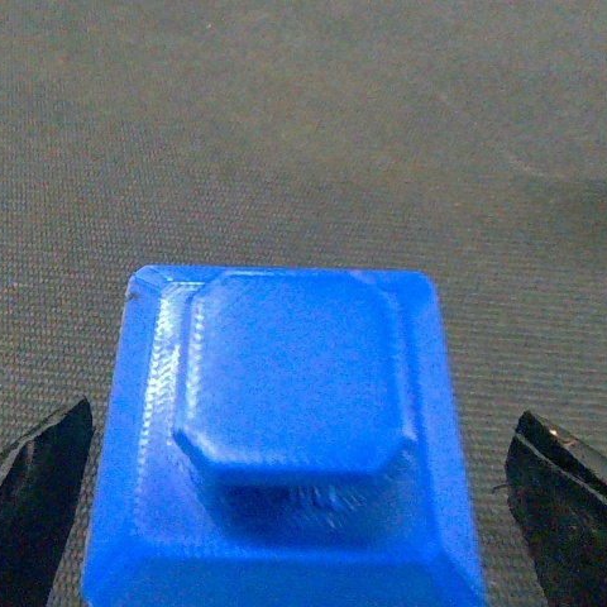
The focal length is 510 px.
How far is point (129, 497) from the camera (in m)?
0.063
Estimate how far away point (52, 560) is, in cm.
8.5
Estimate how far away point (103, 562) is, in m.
0.062
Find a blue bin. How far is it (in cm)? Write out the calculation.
Pixel: (305, 496)
Opposite edges: (105, 436), (458, 436)
Apparent span = 458 − 105 = 353 px
Real span ≈ 4.6 cm
Distance from the camera = focal length × real span / apparent span = 510 × 4.6 / 353 = 6.6 cm
